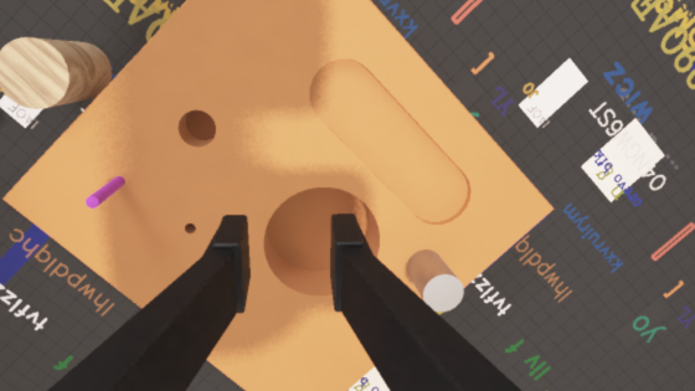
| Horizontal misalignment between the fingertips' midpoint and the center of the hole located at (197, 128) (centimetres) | 4.4 |
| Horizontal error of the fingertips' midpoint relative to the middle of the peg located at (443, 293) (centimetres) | 6.7 |
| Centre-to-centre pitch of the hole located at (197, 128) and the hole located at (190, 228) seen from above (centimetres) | 4.1 |
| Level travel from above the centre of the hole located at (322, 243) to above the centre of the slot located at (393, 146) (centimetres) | 4.9 |
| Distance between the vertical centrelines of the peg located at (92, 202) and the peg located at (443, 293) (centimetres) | 12.9 |
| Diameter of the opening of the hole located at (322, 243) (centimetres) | 4.8 |
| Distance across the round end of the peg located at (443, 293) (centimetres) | 1.6 |
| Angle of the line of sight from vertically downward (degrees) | 20 |
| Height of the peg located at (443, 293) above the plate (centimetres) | 2.2 |
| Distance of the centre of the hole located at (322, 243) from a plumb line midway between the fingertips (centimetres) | 2.5 |
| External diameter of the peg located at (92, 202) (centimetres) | 0.4 |
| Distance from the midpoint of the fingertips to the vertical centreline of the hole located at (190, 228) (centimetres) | 4.1 |
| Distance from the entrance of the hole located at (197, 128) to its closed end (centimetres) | 1.4 |
